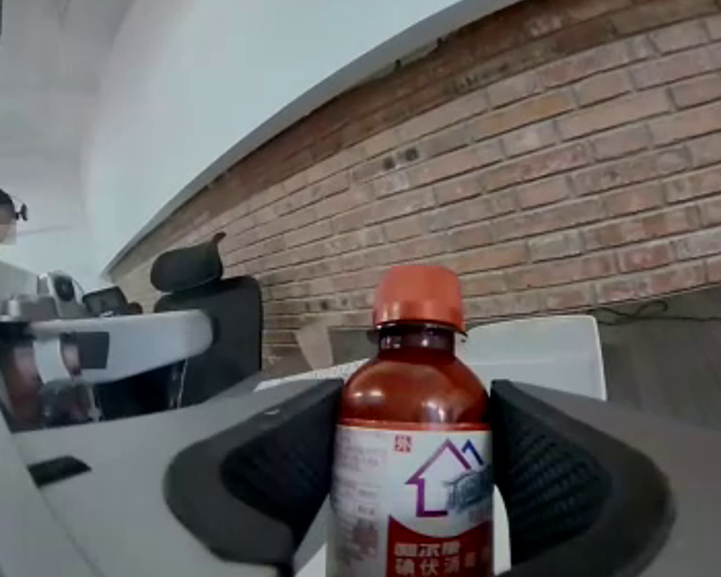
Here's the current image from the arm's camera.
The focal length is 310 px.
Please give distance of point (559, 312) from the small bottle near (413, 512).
about 692 mm

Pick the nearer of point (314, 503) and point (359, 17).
point (314, 503)

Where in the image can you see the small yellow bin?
not in view

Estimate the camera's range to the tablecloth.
not found

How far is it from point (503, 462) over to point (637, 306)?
about 648 mm

